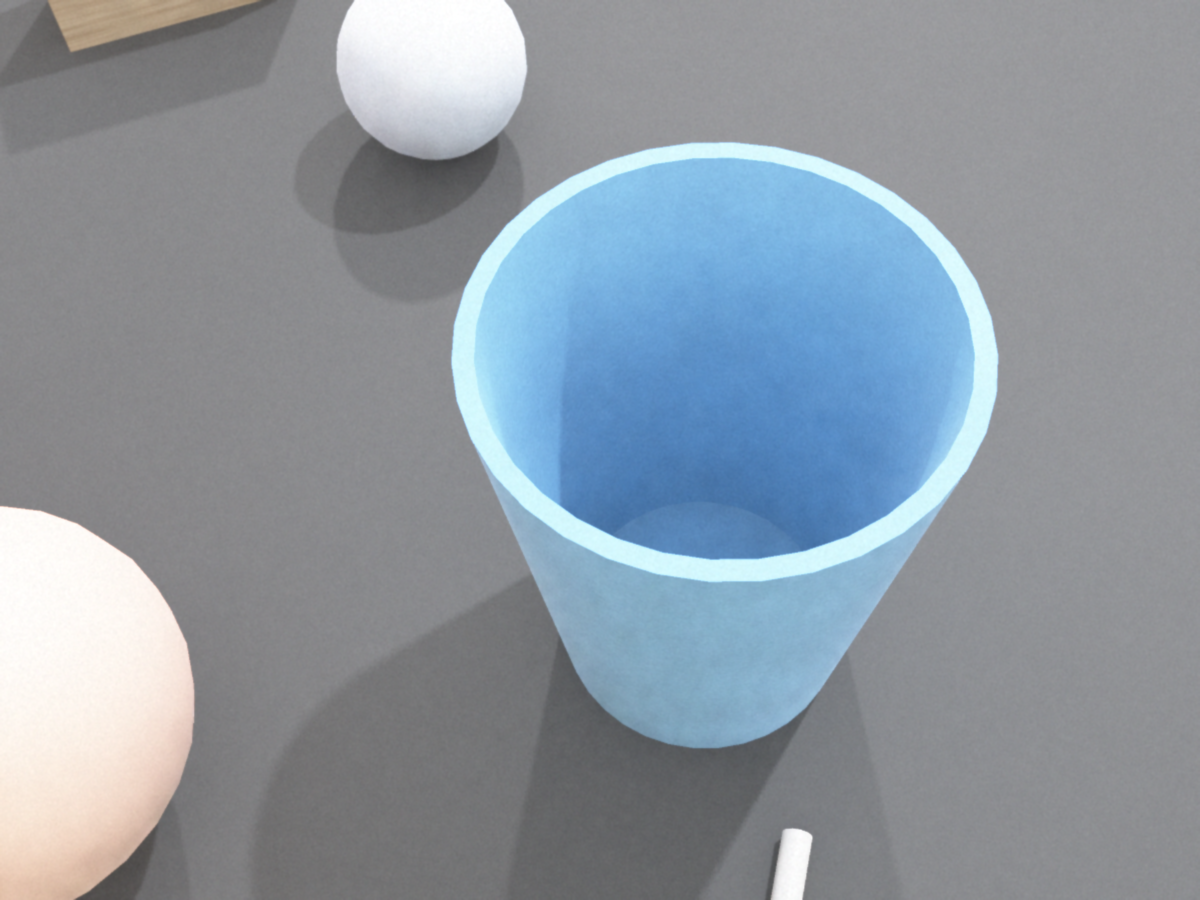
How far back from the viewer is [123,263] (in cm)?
31.7

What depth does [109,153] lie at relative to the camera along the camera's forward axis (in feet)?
1.10

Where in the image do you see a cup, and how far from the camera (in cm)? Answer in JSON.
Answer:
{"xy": [720, 419], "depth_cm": 25.6}

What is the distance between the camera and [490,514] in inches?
11.00

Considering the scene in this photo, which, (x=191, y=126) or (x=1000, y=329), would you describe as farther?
(x=191, y=126)

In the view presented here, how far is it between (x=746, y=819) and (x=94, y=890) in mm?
114

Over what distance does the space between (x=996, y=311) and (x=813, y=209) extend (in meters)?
0.10

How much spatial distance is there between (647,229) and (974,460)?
0.10 metres

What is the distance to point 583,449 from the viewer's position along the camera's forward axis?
247mm

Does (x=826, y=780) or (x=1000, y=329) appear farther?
(x=1000, y=329)

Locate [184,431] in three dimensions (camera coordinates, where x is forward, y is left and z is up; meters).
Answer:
(0.292, 0.087, 0.004)

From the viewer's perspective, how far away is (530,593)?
0.27m

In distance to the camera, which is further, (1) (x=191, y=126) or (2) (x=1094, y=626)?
(1) (x=191, y=126)

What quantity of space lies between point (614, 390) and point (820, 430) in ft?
0.12

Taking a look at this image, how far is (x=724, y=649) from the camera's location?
0.20m

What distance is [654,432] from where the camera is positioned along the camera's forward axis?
0.26 metres

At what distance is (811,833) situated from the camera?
243mm

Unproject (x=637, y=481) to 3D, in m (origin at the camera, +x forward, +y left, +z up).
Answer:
(0.265, -0.007, -0.006)
